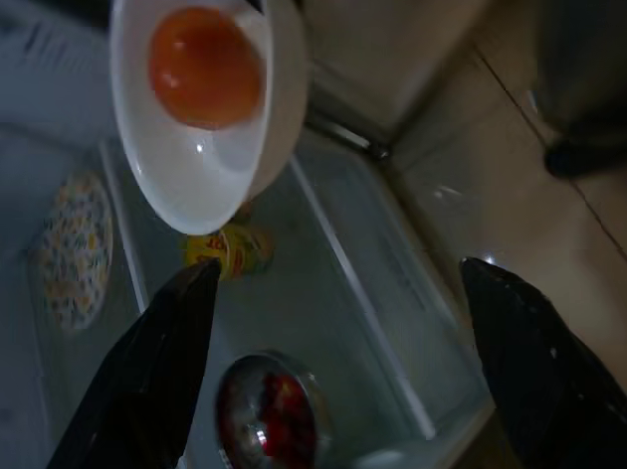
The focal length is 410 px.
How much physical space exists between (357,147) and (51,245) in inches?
20.87

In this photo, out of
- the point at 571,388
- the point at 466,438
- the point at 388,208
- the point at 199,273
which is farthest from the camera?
the point at 388,208

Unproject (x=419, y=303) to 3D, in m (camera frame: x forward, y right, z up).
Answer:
(0.642, 0.168, -0.109)

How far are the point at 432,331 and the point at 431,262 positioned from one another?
0.14m

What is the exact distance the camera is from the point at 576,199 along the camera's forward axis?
2.088 ft

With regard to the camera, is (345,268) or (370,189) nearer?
(345,268)

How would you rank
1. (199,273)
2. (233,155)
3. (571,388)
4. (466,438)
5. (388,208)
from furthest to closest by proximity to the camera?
(388,208) > (466,438) > (233,155) > (199,273) > (571,388)

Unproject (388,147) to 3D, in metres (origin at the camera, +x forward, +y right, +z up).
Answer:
(0.802, 0.149, 0.173)

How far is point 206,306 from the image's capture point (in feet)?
0.31

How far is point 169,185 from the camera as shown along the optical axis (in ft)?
0.74

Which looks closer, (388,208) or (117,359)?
(117,359)

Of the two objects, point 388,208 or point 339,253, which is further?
point 388,208

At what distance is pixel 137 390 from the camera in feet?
0.21

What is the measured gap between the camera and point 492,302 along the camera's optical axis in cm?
9.0

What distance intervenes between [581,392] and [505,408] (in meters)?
0.02

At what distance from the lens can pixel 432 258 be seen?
751 mm

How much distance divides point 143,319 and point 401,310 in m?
0.56

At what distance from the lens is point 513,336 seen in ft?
0.27

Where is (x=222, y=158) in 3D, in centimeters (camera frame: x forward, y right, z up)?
(23.0, -5.1, 4.3)

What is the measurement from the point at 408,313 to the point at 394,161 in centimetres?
33.4

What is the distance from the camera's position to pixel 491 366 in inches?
3.50

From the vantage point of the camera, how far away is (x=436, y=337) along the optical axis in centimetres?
63.4

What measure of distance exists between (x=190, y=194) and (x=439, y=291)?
0.55m
